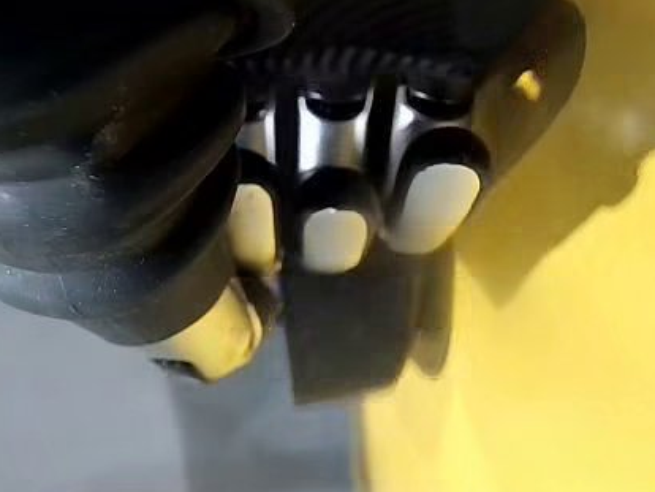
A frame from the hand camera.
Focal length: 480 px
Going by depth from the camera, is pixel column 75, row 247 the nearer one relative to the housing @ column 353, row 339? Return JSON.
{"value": true}
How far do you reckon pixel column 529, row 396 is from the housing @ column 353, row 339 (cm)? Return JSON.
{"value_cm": 7.4}
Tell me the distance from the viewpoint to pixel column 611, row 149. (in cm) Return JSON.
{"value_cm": 7.8}
